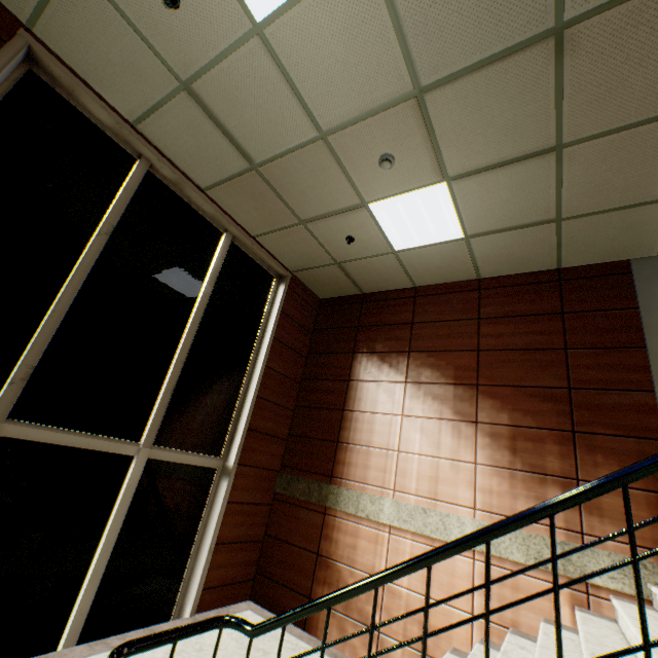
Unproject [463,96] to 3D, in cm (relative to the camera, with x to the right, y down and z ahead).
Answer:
(115, -199, 282)

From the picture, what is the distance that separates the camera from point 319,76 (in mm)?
2898

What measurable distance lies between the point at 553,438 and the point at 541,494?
24.6 inches

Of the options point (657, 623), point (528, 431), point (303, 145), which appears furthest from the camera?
point (528, 431)

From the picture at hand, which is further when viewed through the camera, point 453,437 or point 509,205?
point 453,437

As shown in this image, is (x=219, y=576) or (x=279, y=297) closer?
(x=219, y=576)

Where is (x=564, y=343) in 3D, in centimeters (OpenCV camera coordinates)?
(294, 19, 411)

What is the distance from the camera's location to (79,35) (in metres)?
2.98

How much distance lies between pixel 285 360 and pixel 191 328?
5.93 ft

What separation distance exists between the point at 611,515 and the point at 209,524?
15.1 feet

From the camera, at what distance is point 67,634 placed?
3111mm

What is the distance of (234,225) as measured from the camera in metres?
4.91

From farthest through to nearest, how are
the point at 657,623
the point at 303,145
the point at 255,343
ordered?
the point at 255,343
the point at 303,145
the point at 657,623

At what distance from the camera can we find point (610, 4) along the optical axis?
217 centimetres

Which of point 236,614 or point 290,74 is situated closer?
point 290,74

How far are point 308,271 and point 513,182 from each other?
11.0 feet

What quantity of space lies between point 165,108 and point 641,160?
4683 millimetres

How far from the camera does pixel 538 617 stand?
10.5 feet

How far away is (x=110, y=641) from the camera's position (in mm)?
3234

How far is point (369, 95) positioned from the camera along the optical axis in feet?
9.70

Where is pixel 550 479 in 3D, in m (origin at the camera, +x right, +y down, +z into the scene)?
(2.43, 1.65, 3.61)

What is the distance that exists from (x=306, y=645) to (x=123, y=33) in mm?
6628

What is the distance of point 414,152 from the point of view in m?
3.38
